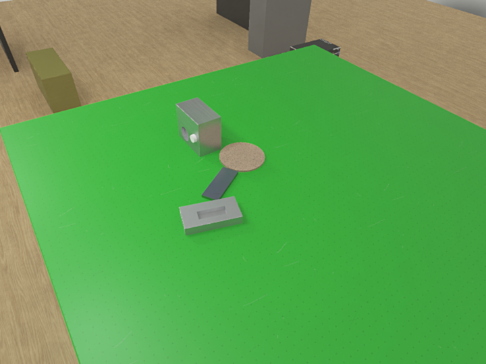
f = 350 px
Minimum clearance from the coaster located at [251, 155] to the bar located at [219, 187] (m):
0.004
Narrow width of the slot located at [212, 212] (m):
0.018
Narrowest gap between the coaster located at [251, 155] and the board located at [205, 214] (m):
0.085
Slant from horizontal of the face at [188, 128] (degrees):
84
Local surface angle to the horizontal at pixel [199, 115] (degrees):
0
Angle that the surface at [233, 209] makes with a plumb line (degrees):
90
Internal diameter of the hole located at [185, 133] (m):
0.031
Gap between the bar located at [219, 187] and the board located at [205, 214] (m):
0.008
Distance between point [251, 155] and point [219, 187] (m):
0.116
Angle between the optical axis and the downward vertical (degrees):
47
